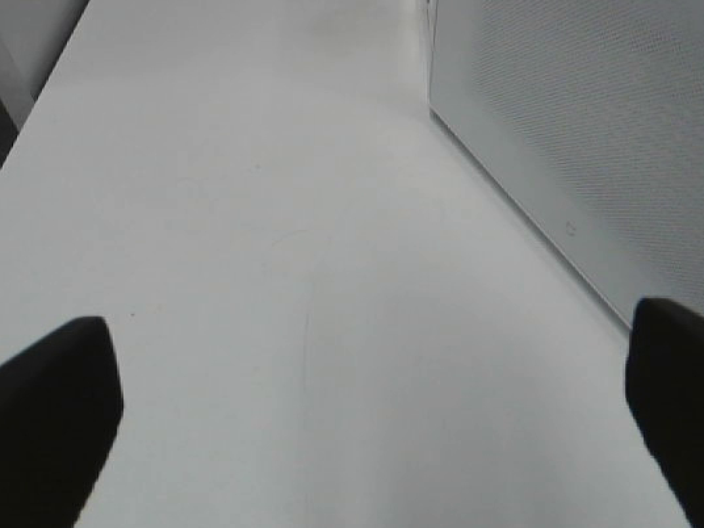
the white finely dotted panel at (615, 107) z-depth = 34 cm.
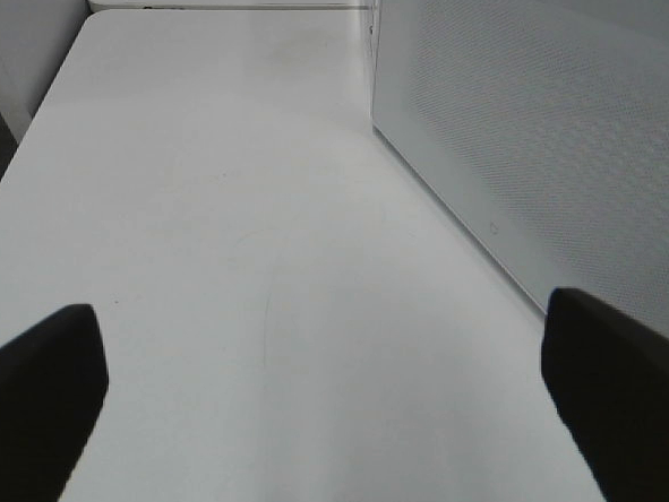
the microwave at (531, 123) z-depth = 35 cm.
